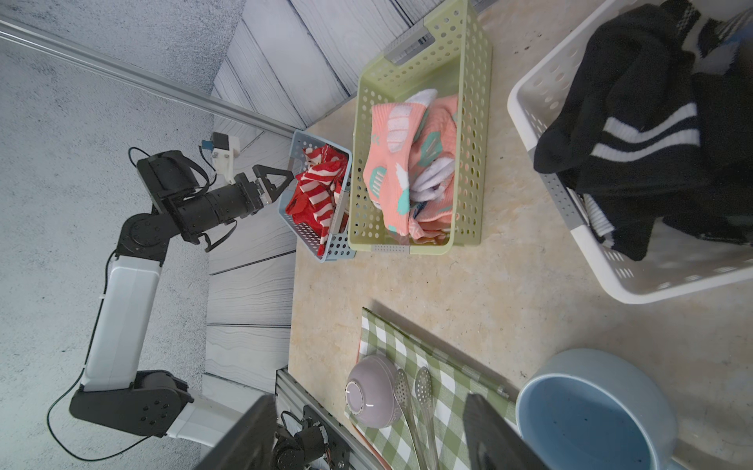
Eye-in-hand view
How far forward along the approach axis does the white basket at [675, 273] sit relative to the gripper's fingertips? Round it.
Estimated 13 cm.
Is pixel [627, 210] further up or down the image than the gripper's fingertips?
Pixel [627, 210] is further up in the image.
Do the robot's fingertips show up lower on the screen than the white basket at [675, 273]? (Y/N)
Y.
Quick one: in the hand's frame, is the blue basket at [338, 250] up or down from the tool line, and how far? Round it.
Move 15 cm down.
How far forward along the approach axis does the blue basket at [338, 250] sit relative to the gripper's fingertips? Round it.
Estimated 42 cm.
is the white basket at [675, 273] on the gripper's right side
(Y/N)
Y
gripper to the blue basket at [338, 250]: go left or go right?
From what I can see, left.
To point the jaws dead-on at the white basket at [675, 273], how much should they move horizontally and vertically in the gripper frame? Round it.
It's 26 cm right and 3 cm down.
